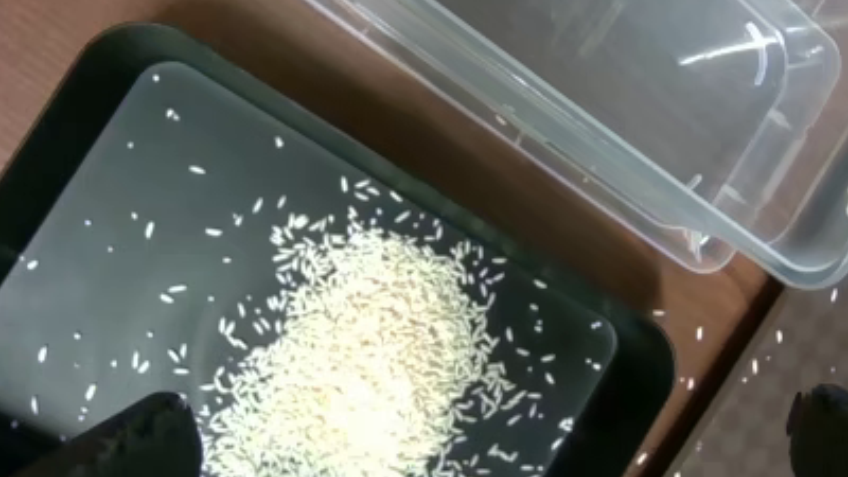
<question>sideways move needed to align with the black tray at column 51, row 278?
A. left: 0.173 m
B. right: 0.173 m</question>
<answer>A</answer>
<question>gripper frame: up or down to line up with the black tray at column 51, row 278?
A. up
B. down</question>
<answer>B</answer>
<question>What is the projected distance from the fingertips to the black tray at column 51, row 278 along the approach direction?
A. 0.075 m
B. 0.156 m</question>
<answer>B</answer>
